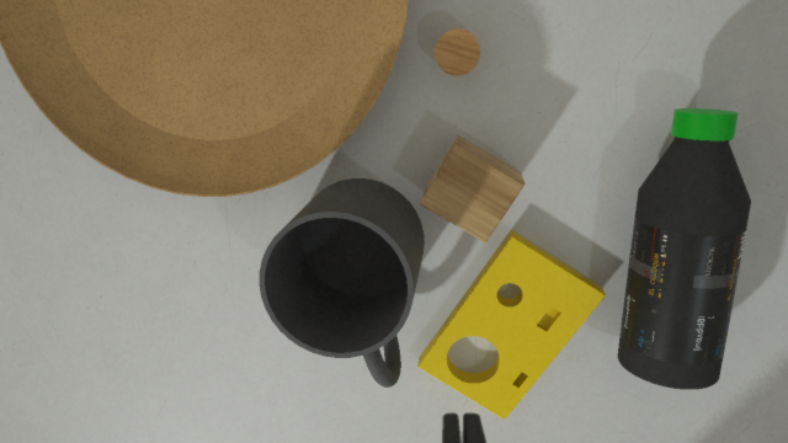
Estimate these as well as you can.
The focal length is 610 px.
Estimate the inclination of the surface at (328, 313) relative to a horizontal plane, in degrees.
90°
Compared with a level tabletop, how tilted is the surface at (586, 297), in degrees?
0°
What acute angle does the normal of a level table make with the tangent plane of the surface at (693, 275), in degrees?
82°
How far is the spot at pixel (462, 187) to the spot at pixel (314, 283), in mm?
116 mm
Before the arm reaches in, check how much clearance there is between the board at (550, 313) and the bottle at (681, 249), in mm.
11 mm
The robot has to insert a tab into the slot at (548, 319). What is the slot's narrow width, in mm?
8 mm
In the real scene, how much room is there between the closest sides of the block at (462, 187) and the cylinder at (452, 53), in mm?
35 mm
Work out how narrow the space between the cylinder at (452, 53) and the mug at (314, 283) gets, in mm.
77 mm
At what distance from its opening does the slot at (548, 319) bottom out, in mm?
5 mm
